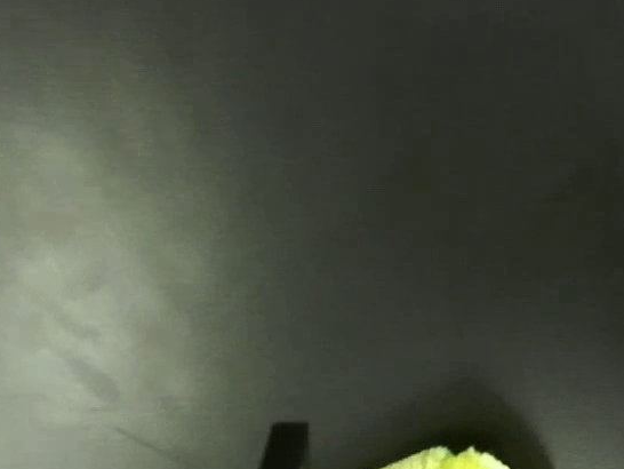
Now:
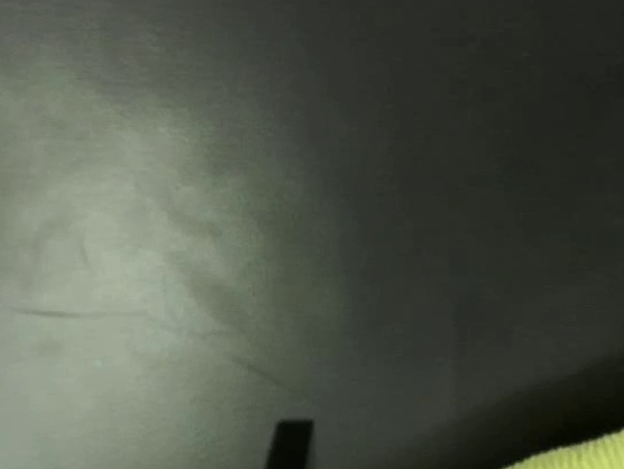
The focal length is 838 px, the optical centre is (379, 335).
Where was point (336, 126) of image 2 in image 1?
[177, 256]
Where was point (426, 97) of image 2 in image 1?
[240, 237]
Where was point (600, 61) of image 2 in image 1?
[358, 214]
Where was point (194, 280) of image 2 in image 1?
[81, 370]
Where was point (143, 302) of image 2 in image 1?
[43, 387]
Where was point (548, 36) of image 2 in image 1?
[320, 195]
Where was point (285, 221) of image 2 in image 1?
[146, 325]
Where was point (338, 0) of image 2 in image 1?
[170, 167]
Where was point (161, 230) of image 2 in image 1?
[53, 332]
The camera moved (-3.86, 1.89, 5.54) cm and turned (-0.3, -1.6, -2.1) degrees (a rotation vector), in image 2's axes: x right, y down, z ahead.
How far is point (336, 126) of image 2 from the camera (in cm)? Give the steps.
Match in image 1: (177, 256)
Lens distortion: small
Corrected for the turn = (177, 256) rotated by (0.3, 1.6, 2.1) degrees = (205, 245)
Shift in x = 205 - 336 = -131 px
Pixels from centre = 205 - 379 = -174 px
Depth = (focal length * move right - pixels from centre * move ahead) / shift = (838 * (-3.86) - (-174) * 5.54) / (-131) = (-3234.68 - (-963.96)) / (-131) = -2270.72 / (-131) = 17.3 cm
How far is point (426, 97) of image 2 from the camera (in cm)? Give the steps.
Match in image 1: (240, 237)
Lens distortion: small
Corrected for the turn = (240, 237) rotated by (0.3, 1.6, 2.1) degrees = (268, 228)
Shift in x = 268 - 426 = -158 px
Pixels from centre = 268 - 379 = -111 px
Depth = (focal length * move right - pixels from centre * move ahead) / shift = (838 * (-3.86) - (-111) * 5.54) / (-158) = (-3234.68 - (-614.94)) / (-158) = -2619.74 / (-158) = 16.6 cm
